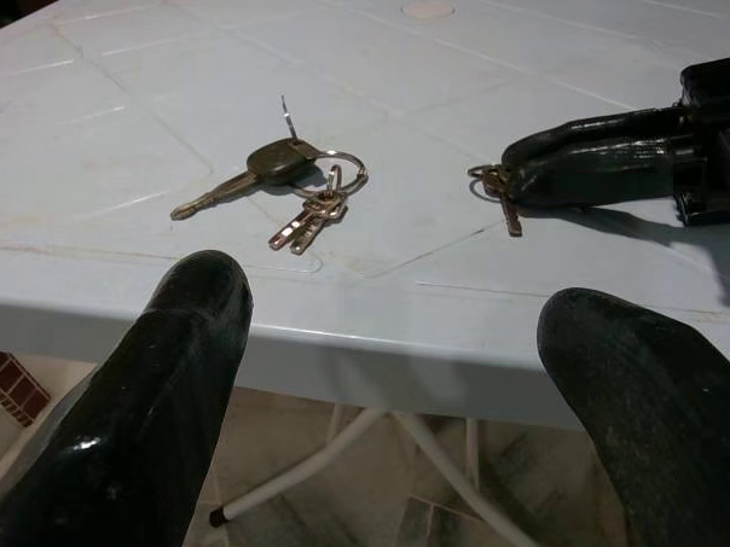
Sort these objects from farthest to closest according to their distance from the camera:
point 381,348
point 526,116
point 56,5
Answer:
point 56,5, point 526,116, point 381,348

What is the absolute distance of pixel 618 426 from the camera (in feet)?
0.248

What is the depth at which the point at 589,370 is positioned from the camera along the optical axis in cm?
8.5

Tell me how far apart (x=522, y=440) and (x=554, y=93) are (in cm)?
70.8

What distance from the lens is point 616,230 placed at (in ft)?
0.727

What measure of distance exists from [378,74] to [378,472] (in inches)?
27.61

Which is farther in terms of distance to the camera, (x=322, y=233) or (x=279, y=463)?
(x=279, y=463)

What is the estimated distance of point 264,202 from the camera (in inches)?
9.65

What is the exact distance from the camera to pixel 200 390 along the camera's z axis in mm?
73

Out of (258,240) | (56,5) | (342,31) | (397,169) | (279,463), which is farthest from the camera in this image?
(279,463)

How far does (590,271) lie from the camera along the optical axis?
204mm

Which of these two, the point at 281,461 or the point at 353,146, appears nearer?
the point at 353,146

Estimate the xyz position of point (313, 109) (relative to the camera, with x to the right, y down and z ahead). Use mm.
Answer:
(-33, -106, 315)

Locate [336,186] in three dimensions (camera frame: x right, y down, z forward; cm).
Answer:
(-1.5, -4.4, 24.8)

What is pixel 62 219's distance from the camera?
24.2cm

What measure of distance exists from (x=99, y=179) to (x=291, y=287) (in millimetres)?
143

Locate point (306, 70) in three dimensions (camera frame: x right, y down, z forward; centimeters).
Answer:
(-4.4, -15.0, 36.1)

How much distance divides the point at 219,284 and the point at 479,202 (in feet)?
0.585

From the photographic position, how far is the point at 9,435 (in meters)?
0.881

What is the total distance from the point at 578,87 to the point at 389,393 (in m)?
0.265

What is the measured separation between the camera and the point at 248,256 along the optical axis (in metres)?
0.218

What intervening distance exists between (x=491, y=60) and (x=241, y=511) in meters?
0.765
